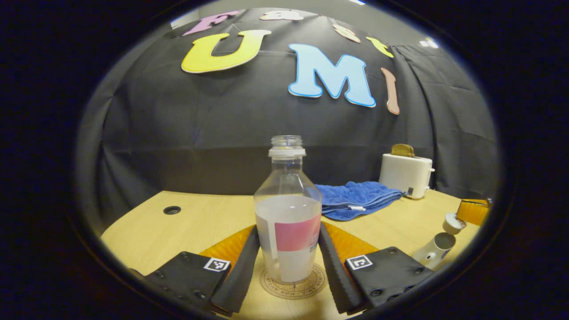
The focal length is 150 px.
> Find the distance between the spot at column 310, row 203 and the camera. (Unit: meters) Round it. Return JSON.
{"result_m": 0.10}
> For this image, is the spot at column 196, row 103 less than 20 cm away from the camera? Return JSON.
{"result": false}
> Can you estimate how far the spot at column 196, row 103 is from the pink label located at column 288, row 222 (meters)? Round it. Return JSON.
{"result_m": 0.46}
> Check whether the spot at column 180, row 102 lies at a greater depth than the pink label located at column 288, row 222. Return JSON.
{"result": true}
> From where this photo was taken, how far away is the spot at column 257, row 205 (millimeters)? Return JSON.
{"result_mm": 108}
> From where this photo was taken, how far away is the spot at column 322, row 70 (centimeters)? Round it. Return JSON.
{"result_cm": 42}
